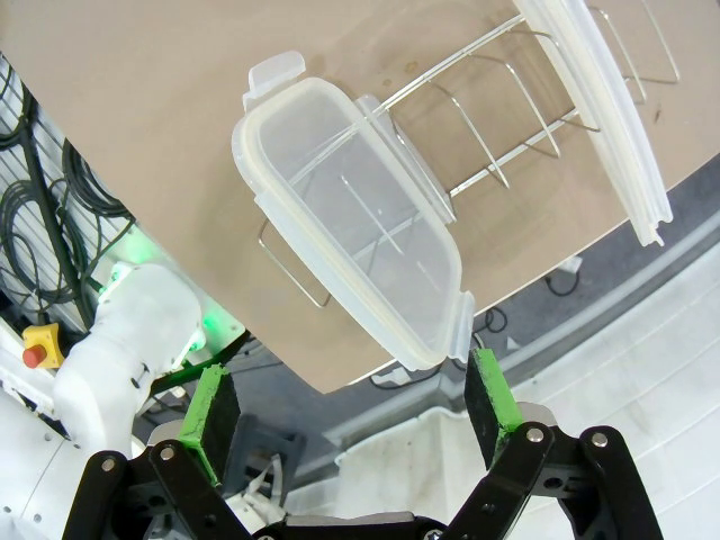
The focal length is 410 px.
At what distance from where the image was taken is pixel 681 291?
1166mm

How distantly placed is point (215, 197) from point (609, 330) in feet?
4.810

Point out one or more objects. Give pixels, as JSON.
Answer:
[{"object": "clear lid", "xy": [350, 236]}]

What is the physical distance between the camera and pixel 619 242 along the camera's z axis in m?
1.258

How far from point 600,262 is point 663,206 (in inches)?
53.48

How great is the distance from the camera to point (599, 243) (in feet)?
4.164

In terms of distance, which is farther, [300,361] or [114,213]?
[114,213]

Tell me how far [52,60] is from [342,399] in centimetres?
163.0

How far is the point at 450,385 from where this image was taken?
1604mm

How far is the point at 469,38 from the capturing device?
26.7 centimetres

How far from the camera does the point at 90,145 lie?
1.056ft

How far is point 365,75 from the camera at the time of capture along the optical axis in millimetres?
288

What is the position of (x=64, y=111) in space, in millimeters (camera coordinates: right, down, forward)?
(-293, -165, 305)

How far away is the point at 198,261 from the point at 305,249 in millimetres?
229

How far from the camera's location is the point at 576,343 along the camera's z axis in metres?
1.402

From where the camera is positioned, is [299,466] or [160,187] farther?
[299,466]

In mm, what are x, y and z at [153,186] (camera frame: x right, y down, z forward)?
(-192, -86, 341)

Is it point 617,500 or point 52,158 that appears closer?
point 617,500
